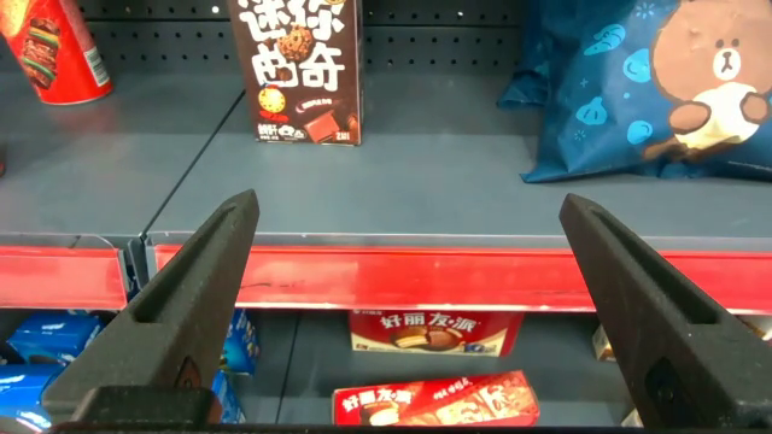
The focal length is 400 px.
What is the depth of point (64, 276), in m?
0.251
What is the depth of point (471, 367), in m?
0.623
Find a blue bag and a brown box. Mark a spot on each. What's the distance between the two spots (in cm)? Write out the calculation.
Blue bag: pixel (653, 89), depth ≈ 25.0 cm
Brown box: pixel (302, 66), depth ≈ 30.5 cm
Difference in the image plane ≈ 23.8 cm
Depth difference = 30.5 - 25.0 = 5.5 cm
Straight-line distance = √(difference in the image plane² + depth difference²) = √(23.8² + 5.5²) = 24.4 cm
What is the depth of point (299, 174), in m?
0.307
